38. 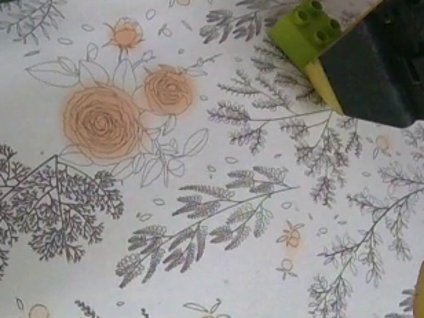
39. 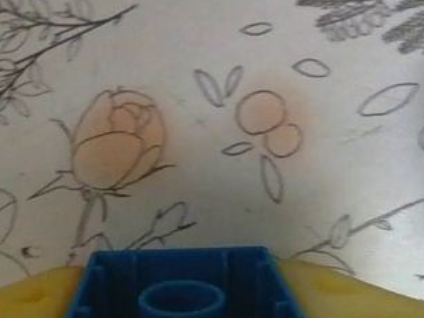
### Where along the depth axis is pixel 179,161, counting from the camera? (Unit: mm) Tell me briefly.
96 mm, roughly.

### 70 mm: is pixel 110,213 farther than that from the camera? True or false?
true

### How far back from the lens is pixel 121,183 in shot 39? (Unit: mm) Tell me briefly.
Approximately 96 mm.

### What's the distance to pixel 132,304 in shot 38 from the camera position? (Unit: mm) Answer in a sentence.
Its depth is about 233 mm.

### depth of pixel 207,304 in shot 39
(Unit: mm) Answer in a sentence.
That's 87 mm.

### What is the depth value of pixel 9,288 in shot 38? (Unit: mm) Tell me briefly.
Approximately 213 mm.

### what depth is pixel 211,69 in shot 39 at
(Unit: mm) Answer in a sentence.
It's about 94 mm away.

